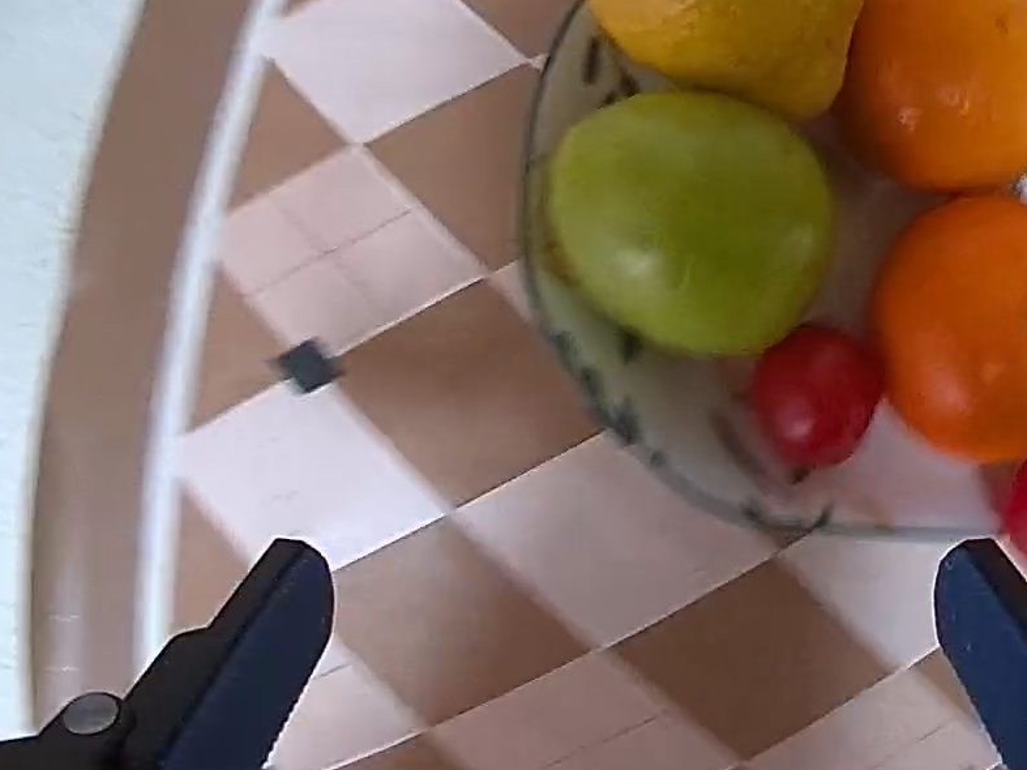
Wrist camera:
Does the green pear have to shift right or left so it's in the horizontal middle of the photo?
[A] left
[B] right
A

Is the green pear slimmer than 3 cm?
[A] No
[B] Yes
A

